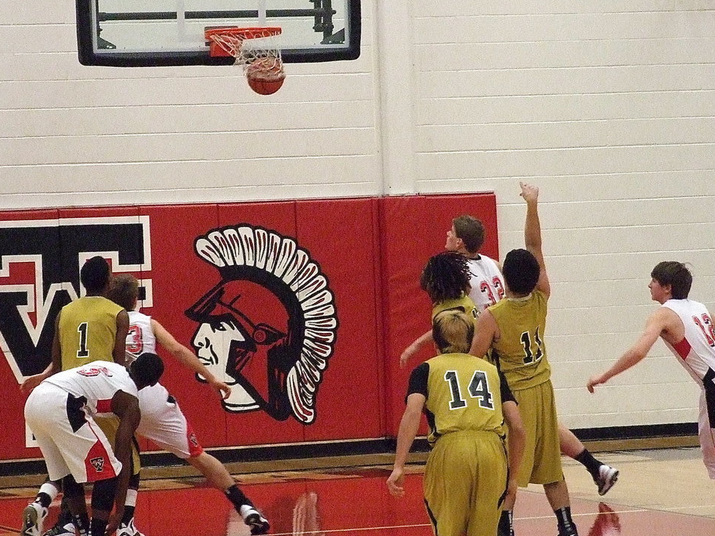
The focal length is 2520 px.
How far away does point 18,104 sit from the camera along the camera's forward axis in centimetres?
2321

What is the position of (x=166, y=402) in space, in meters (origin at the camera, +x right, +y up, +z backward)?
(-1.21, -0.85, -16.02)

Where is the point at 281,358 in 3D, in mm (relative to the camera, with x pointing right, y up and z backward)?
(-722, -860, -23852)

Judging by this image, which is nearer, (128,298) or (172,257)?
(128,298)

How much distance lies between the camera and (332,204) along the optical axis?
78.3ft

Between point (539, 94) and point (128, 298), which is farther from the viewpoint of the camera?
point (539, 94)

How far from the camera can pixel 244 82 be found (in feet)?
78.1

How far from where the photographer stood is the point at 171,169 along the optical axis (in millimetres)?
23630

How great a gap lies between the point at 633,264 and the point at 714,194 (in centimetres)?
112

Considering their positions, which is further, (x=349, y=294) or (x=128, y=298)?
(x=349, y=294)

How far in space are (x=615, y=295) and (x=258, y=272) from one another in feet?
12.2

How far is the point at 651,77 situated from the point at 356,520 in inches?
364

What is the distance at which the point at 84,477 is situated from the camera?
1441 centimetres

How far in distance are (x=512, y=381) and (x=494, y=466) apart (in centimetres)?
267

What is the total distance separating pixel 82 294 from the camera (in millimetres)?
23042

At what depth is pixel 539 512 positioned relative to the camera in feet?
57.8

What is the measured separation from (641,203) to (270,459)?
179 inches

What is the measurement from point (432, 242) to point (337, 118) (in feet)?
4.92

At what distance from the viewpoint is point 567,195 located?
24.8 metres

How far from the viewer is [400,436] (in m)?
11.2

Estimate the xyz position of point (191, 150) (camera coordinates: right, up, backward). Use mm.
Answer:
(-1560, 1107, -23679)
